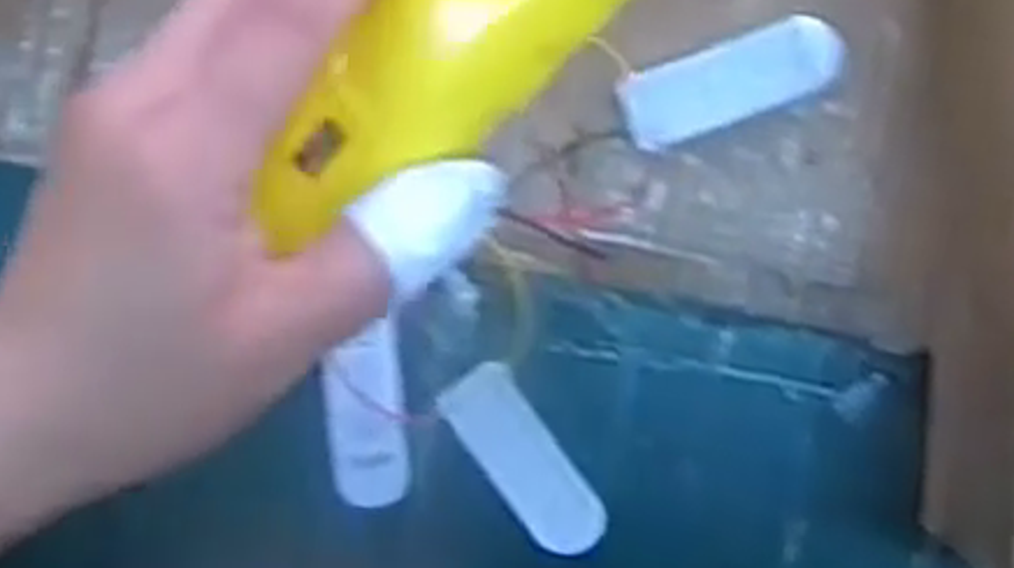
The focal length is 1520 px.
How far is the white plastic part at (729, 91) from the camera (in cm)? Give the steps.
Edges: (623, 122), (844, 43)
Real size ~ 6.4 cm
Apparent size = sqrt((844 - 623)**2 + (122 - 43)**2) = 235 px
Depth = focal length * real size / apparent size = 1520 * 6.4 / 235 = 41.4 cm
